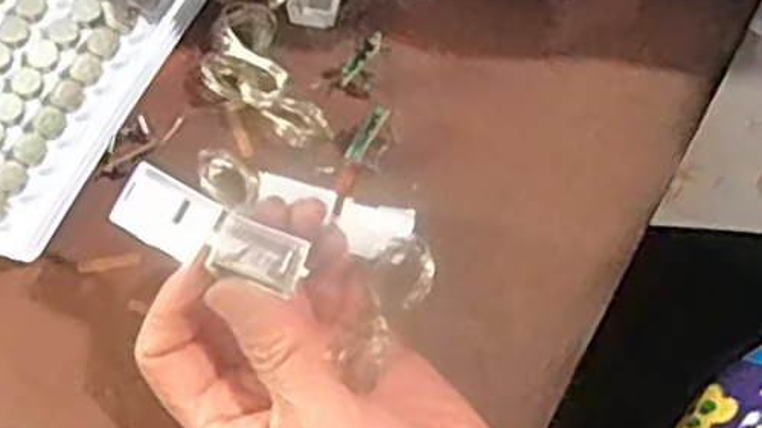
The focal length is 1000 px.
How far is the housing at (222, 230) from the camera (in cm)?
28.6
